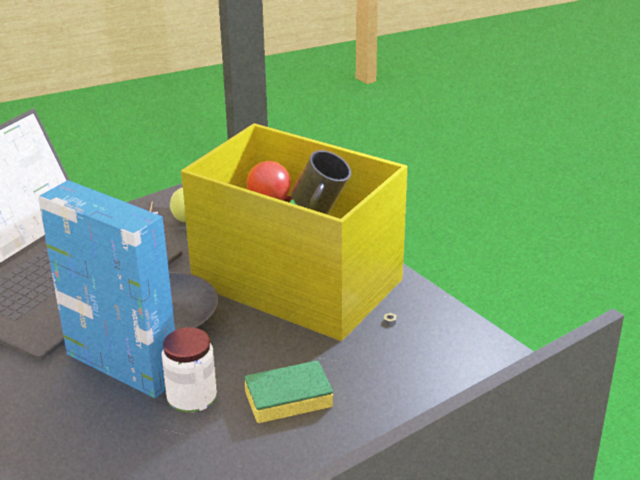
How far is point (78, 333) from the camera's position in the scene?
150.8 cm

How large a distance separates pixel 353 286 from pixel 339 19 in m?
2.874

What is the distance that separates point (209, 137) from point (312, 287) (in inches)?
81.77

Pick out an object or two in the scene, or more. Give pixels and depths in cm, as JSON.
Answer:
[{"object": "box", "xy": [109, 283], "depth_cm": 139.9}, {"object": "mug", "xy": [318, 185], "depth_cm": 154.7}]

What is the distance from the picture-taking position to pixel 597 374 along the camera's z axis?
1.411 meters

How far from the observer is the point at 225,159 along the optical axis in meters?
1.684

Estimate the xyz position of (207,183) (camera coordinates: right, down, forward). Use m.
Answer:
(-0.177, -0.089, 1.575)

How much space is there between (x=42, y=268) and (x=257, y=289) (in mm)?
396

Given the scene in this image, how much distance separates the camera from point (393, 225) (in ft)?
5.315

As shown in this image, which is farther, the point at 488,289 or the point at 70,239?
the point at 488,289

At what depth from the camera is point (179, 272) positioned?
5.505 feet

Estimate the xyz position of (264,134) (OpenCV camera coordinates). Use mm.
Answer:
(-96, -182, 1728)

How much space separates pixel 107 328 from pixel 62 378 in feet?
0.407

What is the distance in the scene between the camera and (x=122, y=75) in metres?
3.970

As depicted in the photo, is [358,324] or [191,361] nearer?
[191,361]

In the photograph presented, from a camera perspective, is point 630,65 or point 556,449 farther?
point 630,65

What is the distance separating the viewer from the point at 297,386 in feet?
4.726

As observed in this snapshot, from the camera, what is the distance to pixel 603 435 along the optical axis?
226.4 centimetres
